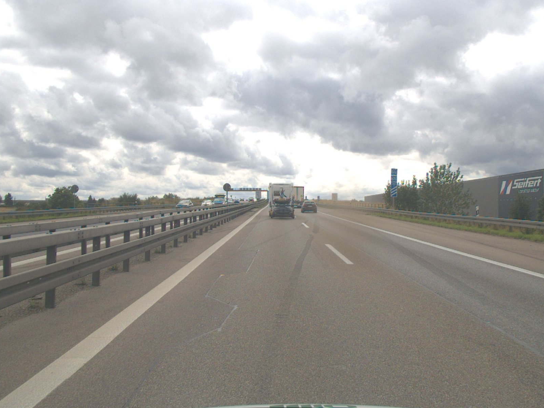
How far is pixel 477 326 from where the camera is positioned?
6.60 meters

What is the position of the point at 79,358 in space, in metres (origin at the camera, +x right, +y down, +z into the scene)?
(-1.84, 1.41, 5.30)

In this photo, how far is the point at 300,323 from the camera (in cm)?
682

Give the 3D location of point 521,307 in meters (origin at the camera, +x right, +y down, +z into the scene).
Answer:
(3.61, 1.43, 7.88)

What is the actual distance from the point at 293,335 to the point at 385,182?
52.9 metres

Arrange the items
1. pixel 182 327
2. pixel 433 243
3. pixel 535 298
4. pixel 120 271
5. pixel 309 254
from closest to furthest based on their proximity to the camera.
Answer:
1. pixel 182 327
2. pixel 535 298
3. pixel 120 271
4. pixel 309 254
5. pixel 433 243

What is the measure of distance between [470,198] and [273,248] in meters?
47.5

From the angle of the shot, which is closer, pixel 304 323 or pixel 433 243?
pixel 304 323

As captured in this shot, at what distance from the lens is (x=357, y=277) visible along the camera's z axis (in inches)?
428

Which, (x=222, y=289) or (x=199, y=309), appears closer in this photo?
(x=199, y=309)

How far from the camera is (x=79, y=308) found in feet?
25.2

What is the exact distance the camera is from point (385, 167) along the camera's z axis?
58.0m

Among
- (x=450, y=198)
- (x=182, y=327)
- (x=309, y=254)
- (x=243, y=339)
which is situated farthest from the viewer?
(x=450, y=198)

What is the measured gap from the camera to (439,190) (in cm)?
6049

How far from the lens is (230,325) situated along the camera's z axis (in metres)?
6.72

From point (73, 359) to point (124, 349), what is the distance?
516mm

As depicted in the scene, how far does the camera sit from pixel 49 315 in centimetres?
722

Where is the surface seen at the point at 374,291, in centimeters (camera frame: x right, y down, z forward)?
(171, 139, 911)

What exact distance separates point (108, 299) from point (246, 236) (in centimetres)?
1432

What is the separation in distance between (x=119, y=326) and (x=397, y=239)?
16653 mm

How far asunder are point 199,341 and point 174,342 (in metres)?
0.27

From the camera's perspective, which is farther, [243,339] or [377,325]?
[377,325]

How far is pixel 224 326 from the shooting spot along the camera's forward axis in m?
6.57
